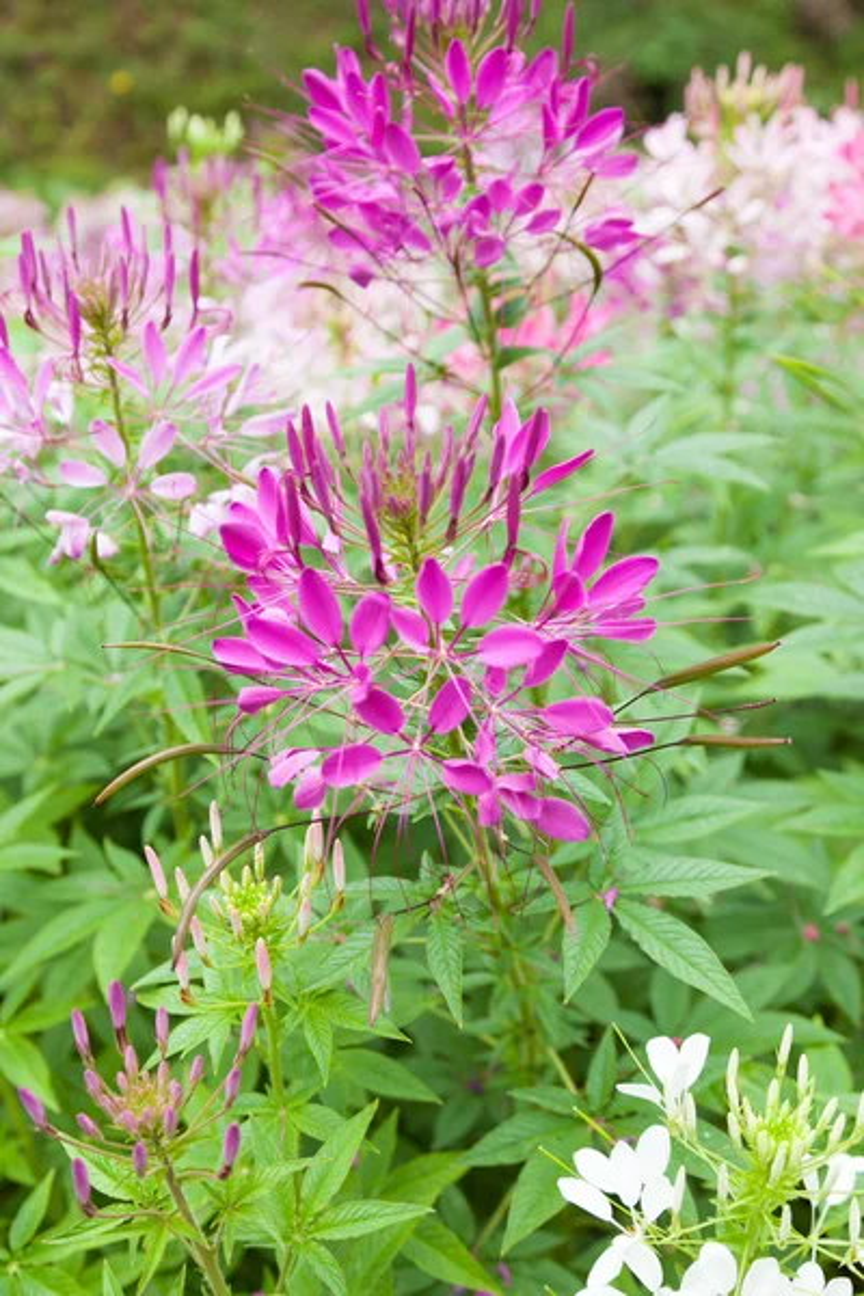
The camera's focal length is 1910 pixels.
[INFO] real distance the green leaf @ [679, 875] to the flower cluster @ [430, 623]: 160 millimetres.
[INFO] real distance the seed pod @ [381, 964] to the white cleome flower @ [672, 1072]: 104 millimetres.
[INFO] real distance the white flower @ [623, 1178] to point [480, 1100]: 317 millimetres.
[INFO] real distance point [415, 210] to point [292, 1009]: 358 millimetres.
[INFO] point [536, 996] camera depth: 807 millimetres.
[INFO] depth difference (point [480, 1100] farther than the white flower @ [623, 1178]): 311 millimetres.
